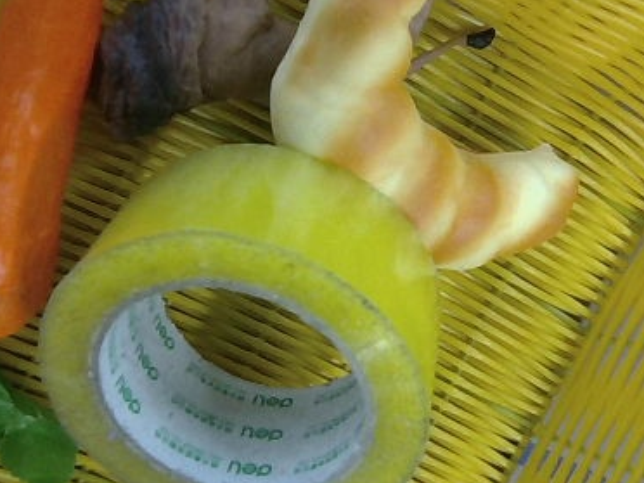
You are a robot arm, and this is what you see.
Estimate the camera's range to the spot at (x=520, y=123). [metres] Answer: 0.292 m
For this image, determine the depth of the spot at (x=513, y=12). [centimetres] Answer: 27.4 cm
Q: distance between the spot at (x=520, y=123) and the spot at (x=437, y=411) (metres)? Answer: 0.112 m
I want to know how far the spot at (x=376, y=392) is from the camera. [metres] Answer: 0.212 m
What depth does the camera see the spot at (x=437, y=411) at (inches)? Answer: 12.1 in
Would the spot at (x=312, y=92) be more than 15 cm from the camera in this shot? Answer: yes
